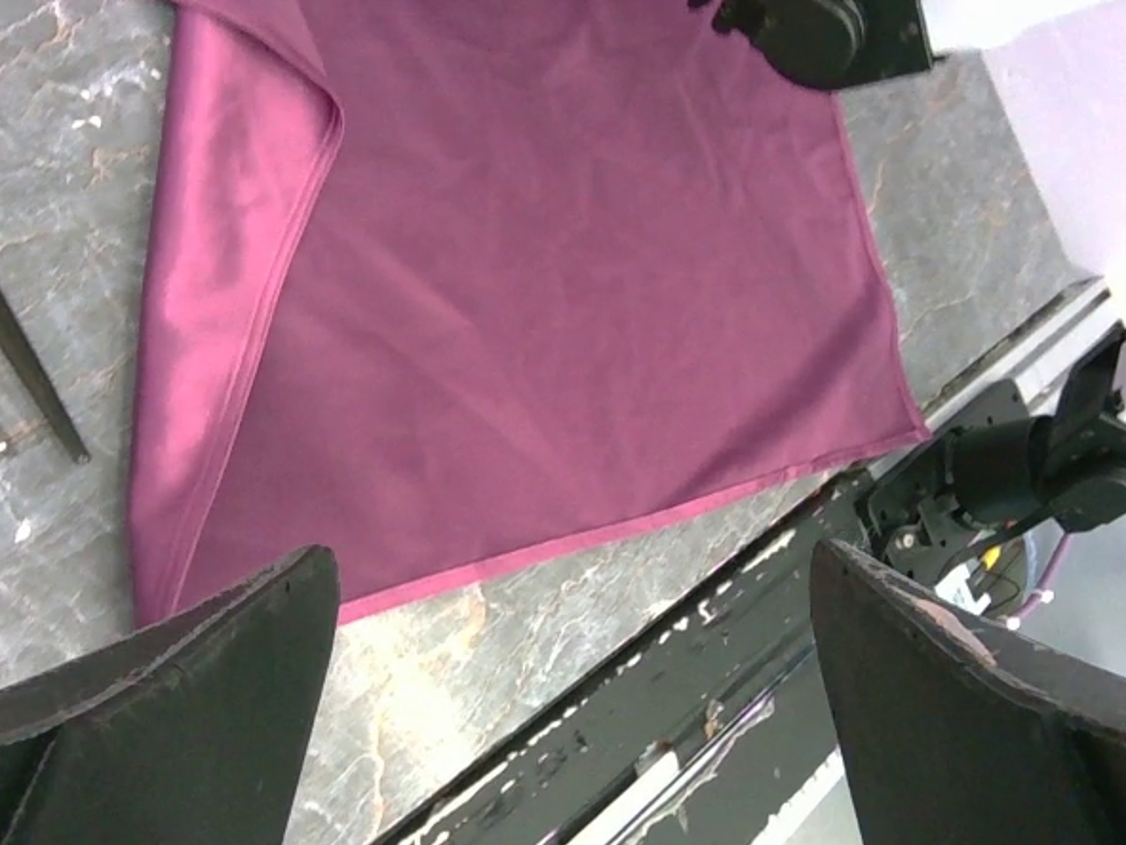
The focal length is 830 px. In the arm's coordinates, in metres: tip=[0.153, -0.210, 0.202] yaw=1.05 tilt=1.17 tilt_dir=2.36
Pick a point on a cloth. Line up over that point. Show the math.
Cloth: pixel (518, 318)
Where the gripper would land: (310, 603)
Offset right in the image ≈ 0.087 m
Offset up in the image ≈ 0.132 m
Image right, in the arm's axes = (cos(yaw), sin(yaw)) = (cos(1.05), sin(1.05)) = (0.498, 0.867)
Image up, in the arm's axes = (-sin(yaw), cos(yaw)) = (-0.867, 0.498)
Move = offset right × image right + offset up × image up = 0.087 × (0.498, 0.867) + 0.132 × (-0.867, 0.498) = (-0.071, 0.141) m
Goal = tip + move = (0.153, -0.210) + (-0.071, 0.141) = (0.082, -0.069) m
Distance to move = √((-0.071)² + 0.141²) = 0.158 m
Lined up to begin with (within 0.02 m)? 0.158 ≥ 0.02, so no
